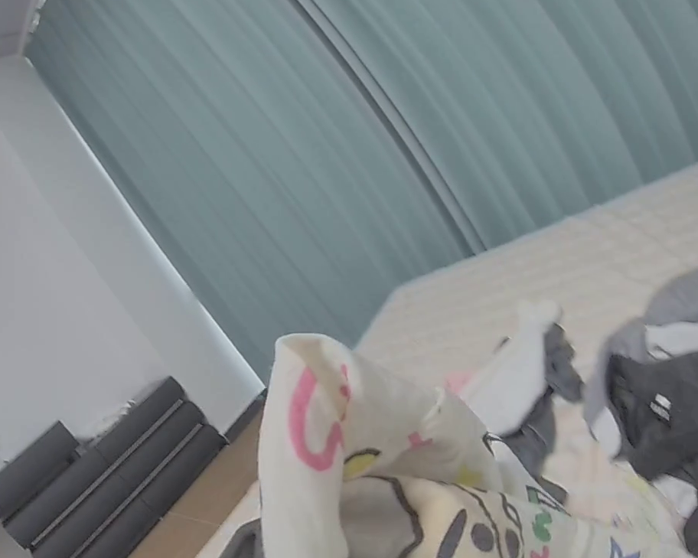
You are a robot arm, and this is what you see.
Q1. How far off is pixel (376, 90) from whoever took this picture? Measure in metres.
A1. 1.37

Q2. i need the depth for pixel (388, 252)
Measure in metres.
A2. 1.67

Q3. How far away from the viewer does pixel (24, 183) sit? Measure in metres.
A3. 1.82

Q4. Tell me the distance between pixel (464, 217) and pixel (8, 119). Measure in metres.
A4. 2.56

